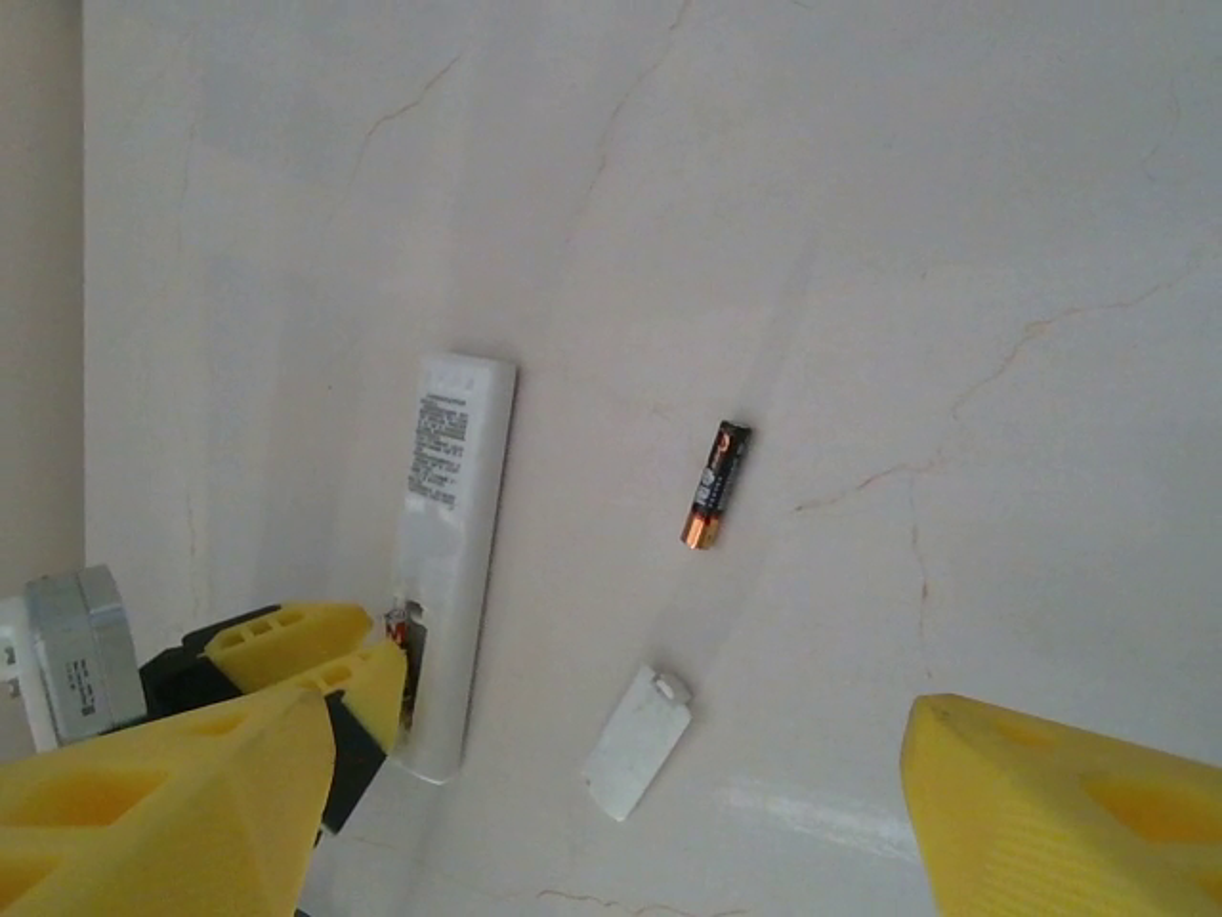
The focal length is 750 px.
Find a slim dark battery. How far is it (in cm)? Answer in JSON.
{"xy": [701, 526], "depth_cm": 24.4}
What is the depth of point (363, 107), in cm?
37.8
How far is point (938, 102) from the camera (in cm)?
20.8
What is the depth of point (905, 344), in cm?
21.3
